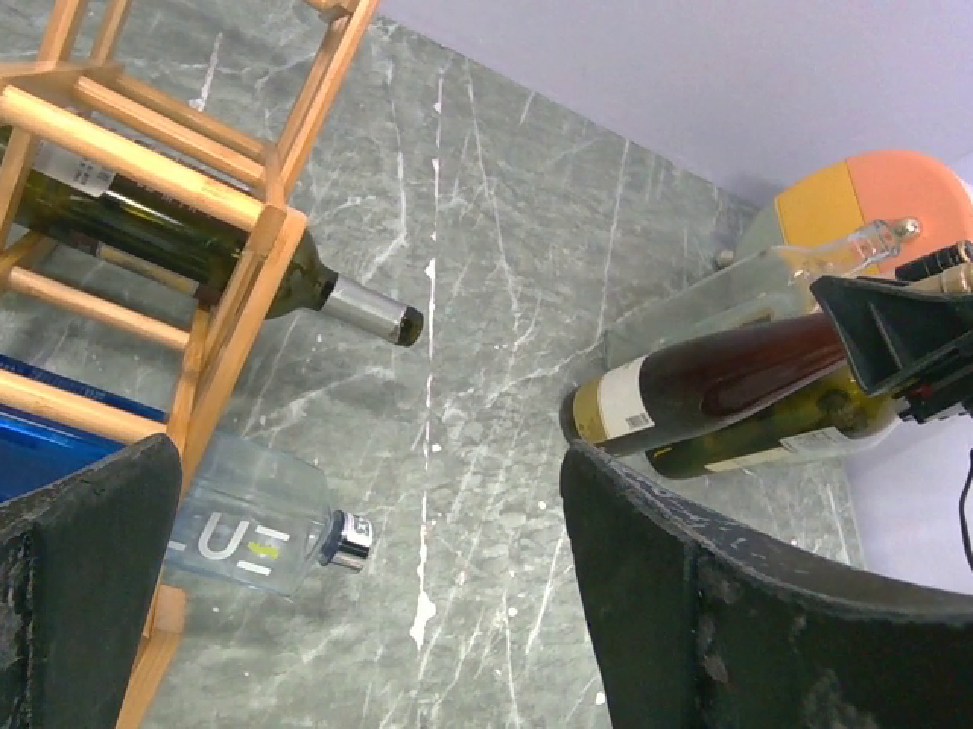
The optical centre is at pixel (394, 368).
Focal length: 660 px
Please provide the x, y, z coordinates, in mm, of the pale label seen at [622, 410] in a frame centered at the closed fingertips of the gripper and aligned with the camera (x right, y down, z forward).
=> (195, 17, 396)
